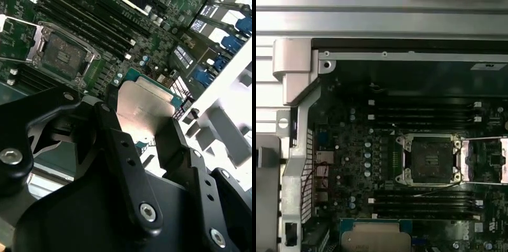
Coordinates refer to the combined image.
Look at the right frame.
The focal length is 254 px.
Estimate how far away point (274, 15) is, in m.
0.393
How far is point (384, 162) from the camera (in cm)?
35.5
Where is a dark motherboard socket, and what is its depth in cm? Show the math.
Position in the image: (428, 159)
Edges: (400, 159), (453, 159)
Span in pixels = 453 − 400 = 53 px
True span ≈ 7.6 cm
Distance from the camera = focal length × true span / span in pixels = 254 × 7.6 / 53 = 36.4 cm
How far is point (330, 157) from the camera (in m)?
0.333
